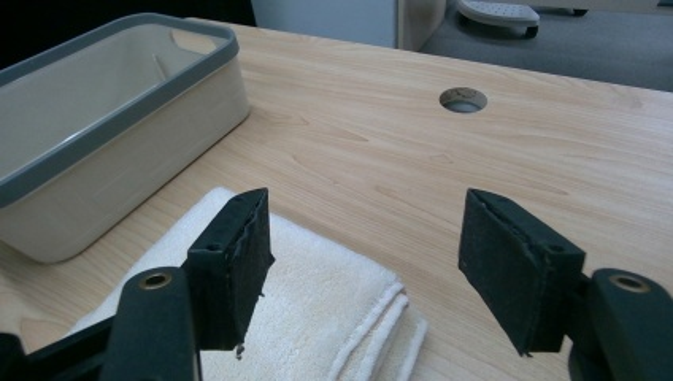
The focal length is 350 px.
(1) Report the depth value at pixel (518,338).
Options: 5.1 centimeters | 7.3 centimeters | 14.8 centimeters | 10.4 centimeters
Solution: 7.3 centimeters
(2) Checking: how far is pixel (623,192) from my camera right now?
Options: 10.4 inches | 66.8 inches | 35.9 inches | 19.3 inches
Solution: 10.4 inches
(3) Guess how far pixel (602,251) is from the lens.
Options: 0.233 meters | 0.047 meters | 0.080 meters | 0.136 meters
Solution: 0.233 meters
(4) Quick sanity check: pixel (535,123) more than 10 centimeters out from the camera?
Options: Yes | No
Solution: Yes
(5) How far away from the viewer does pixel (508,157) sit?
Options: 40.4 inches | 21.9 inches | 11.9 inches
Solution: 11.9 inches
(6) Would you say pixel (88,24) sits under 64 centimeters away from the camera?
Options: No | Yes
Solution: No
